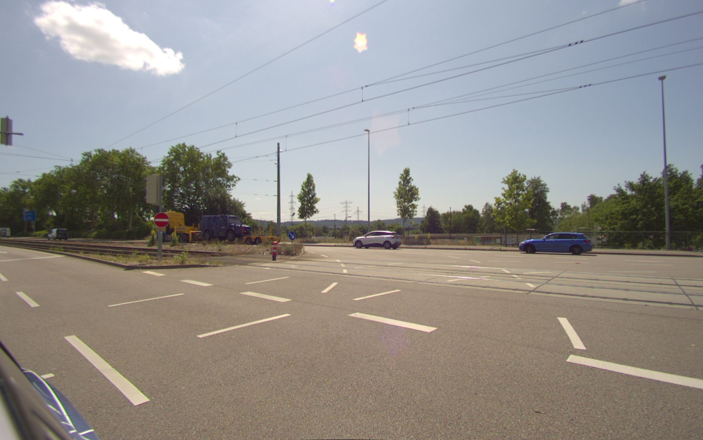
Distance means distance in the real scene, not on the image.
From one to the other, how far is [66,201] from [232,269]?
87.2 meters

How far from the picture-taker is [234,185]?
58130 mm

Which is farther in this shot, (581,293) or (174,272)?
(174,272)

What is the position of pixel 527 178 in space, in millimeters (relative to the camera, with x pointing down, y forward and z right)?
(-3546, 32760, 16252)

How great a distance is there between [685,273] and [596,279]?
427cm

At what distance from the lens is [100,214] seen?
7364 cm

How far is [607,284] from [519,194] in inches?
1004

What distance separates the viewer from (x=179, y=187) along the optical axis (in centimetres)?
5549

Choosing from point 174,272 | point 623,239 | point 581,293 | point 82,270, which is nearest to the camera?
point 581,293

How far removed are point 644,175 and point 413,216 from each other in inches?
1250

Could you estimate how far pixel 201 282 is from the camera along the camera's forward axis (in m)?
10.3

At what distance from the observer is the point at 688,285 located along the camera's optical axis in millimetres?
8690

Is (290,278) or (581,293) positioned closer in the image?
(581,293)

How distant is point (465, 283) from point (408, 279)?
1.49 metres

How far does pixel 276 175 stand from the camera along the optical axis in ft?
153

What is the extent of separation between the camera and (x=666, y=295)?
23.6 ft

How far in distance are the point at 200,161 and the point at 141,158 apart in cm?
2260

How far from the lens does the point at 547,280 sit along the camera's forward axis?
956 centimetres

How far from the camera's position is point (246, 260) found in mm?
18008

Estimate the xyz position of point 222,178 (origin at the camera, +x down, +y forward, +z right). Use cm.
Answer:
(-623, 5770, -1956)

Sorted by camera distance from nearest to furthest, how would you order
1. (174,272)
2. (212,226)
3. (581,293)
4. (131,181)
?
(581,293)
(174,272)
(212,226)
(131,181)

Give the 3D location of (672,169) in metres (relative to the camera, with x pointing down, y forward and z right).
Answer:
(-6.26, 48.38, 43.24)
